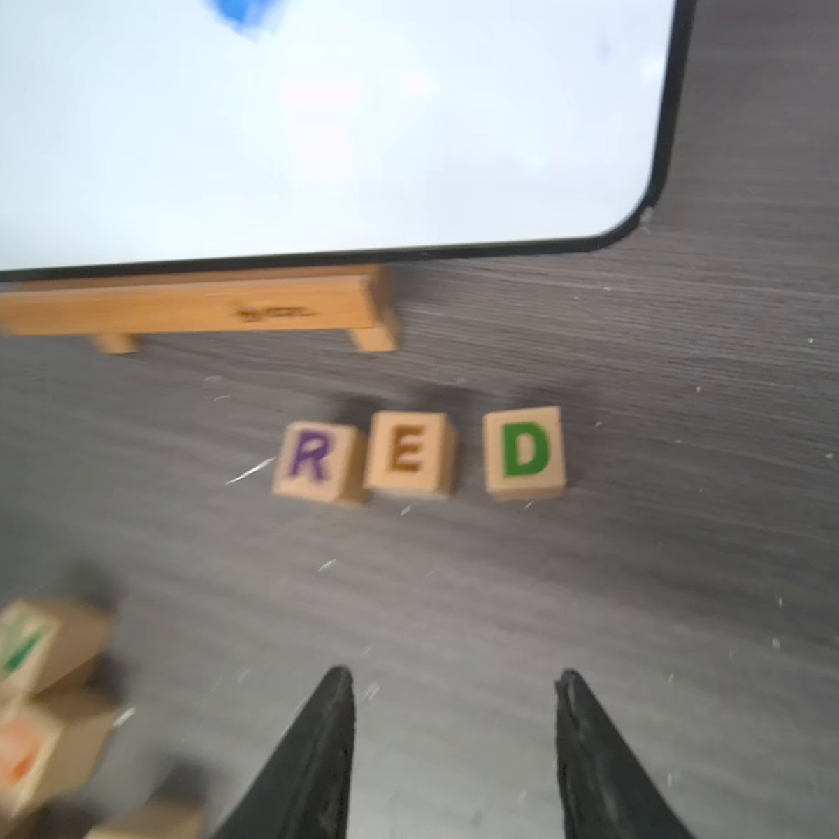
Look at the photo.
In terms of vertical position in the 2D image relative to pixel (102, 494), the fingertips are further down.
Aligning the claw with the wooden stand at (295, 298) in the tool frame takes 7.6 cm to the left and 4.4 cm up.
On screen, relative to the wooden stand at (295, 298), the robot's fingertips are lower.
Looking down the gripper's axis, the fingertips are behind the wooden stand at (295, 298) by 12.8 cm.
